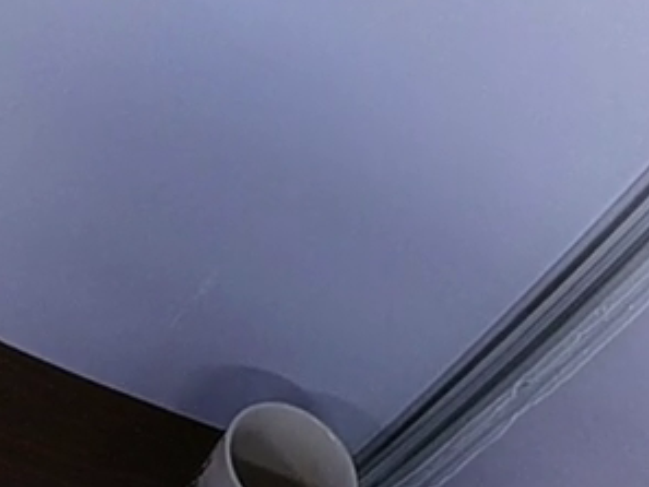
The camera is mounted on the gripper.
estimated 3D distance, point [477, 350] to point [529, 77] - 21.8 cm
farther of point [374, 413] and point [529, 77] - point [374, 413]
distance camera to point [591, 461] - 43.0 cm
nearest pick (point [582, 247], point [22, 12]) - point [22, 12]
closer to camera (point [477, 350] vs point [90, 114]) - point [90, 114]
